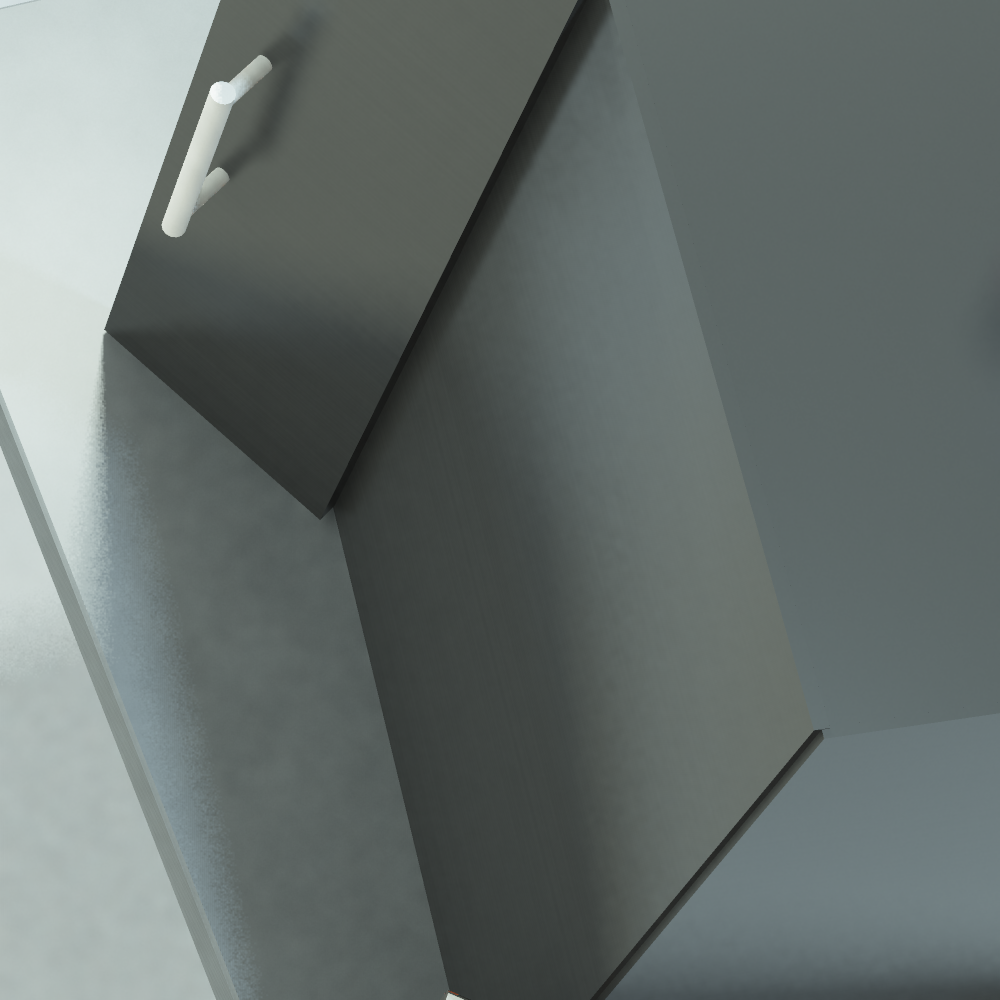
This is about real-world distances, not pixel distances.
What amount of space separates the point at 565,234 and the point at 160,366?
1.319 feet

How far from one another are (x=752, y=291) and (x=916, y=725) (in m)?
0.176

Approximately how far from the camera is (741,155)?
158.9cm

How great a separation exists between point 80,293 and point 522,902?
1.348 ft

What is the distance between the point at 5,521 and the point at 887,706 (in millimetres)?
1404

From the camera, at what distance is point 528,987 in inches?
72.39

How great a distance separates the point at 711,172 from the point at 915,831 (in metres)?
0.266

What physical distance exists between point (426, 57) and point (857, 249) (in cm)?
21.9

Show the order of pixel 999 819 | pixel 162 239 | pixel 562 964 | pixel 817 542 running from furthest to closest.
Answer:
1. pixel 162 239
2. pixel 562 964
3. pixel 999 819
4. pixel 817 542

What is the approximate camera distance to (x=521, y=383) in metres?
1.753

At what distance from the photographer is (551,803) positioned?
178.0 cm

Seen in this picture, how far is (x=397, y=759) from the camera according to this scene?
1.986 m

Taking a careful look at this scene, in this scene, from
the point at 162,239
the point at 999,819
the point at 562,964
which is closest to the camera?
the point at 999,819

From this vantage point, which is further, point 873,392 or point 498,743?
point 498,743

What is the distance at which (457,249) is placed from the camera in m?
1.796

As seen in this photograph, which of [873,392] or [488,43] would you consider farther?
[488,43]

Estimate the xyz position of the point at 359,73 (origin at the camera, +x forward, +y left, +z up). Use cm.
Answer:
(174.5, 5.8, 17.5)

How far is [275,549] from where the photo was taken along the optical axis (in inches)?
79.64

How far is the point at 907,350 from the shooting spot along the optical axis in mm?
1571

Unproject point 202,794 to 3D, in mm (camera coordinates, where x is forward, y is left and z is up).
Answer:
(1962, 137, -136)

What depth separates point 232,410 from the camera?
2.015 m

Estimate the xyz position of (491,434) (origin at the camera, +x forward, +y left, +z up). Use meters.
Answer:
(1.798, 0.004, 0.028)
